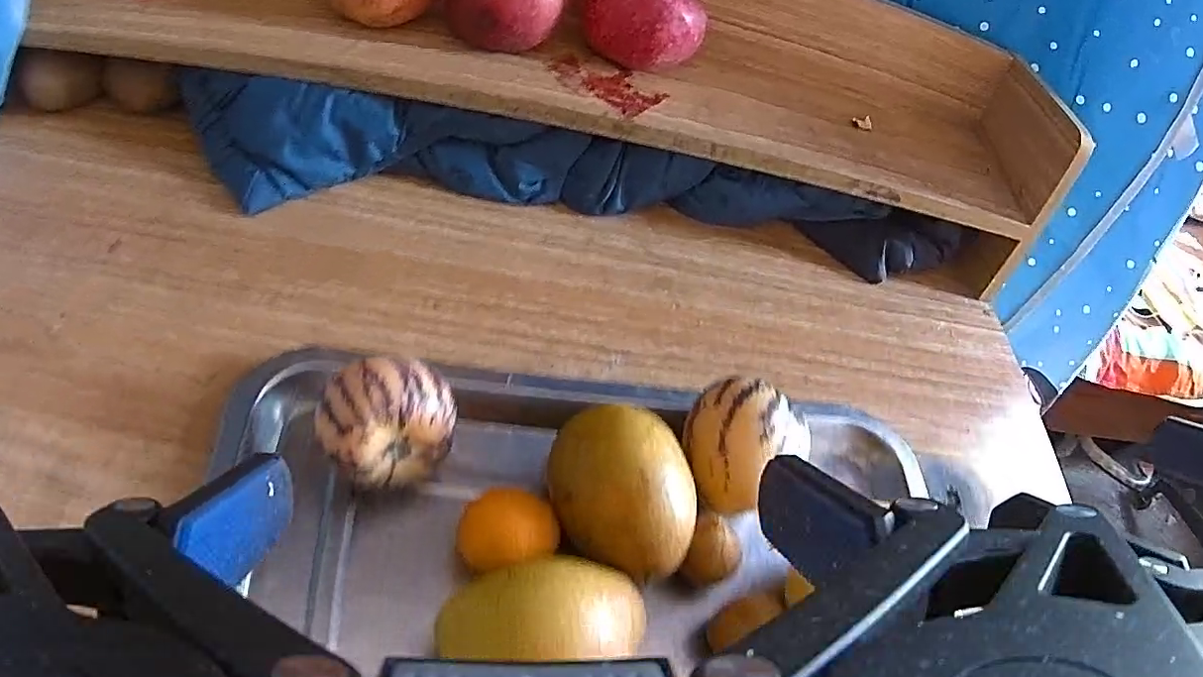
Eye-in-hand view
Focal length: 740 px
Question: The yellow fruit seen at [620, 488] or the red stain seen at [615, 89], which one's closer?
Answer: yellow fruit

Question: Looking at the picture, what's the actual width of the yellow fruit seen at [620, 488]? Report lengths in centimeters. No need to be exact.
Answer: 5

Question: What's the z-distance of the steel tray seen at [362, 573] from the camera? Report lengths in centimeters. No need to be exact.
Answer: 25

